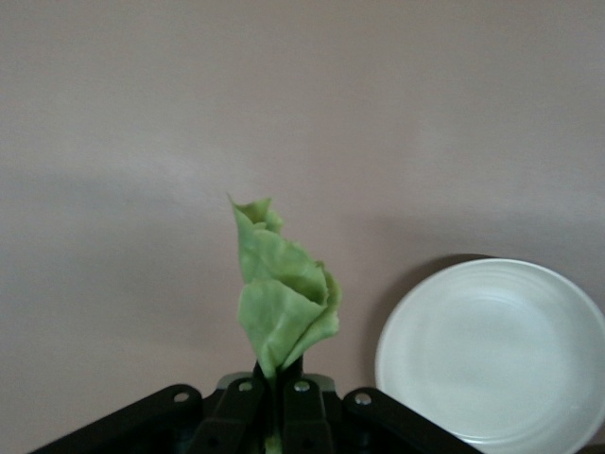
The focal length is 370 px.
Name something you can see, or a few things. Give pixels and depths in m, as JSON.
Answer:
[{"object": "green lettuce", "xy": [282, 294], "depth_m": 0.134}, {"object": "empty beige plate", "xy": [492, 351], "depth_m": 0.336}]

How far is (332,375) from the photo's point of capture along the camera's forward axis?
357 millimetres

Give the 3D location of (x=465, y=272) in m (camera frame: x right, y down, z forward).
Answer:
(0.142, 0.037, 0.325)

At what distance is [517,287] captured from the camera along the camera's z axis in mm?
327

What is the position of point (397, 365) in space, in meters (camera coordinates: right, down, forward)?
(0.085, 0.124, 0.337)

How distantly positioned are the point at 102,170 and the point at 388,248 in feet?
0.944

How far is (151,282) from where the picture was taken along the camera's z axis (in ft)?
1.195

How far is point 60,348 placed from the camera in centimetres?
37.9

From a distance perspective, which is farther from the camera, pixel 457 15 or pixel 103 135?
pixel 103 135

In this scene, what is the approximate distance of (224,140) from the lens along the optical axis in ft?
1.136

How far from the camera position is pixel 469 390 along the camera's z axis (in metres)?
0.339

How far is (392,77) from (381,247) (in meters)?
0.155

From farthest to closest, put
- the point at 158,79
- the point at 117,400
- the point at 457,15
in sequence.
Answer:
the point at 117,400 → the point at 158,79 → the point at 457,15

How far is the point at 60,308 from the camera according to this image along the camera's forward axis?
1.233 feet

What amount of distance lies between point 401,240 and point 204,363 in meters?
0.229

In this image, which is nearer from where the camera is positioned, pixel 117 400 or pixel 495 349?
pixel 495 349

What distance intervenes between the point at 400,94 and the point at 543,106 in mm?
125

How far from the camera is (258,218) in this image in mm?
152
